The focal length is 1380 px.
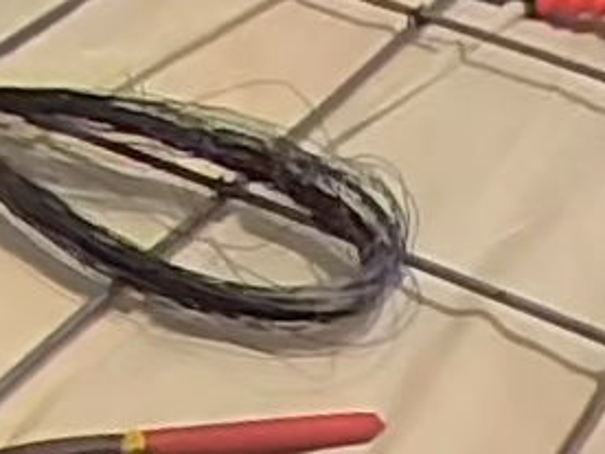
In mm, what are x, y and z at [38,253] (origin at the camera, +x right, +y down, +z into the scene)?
(-144, 14, 744)

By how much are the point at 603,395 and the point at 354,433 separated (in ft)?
0.438

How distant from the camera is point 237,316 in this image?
2.291ft

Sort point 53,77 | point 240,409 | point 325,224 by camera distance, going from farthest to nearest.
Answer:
point 53,77 → point 325,224 → point 240,409

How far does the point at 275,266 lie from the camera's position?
0.778 meters

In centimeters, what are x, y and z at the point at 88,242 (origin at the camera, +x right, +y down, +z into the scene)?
(-11.2, 0.8, 71.6)

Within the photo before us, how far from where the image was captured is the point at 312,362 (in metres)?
0.693

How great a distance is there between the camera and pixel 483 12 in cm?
101.6

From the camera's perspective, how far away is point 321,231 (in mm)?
767

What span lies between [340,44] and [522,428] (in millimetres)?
393

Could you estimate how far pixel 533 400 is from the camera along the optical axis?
704 mm

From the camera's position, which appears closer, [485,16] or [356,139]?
[356,139]

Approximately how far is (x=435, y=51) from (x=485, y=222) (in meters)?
0.213

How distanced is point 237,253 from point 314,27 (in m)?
0.289

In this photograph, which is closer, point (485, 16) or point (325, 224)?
point (325, 224)

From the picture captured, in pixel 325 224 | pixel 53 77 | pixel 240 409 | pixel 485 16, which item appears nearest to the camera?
pixel 240 409

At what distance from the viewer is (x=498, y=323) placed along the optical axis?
0.730m

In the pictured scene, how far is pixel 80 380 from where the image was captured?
2.184ft

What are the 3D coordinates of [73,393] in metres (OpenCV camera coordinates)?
(-0.111, 0.081, 0.660)

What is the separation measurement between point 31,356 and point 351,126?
0.907 ft

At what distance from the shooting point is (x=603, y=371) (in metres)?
0.721

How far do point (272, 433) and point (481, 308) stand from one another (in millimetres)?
153
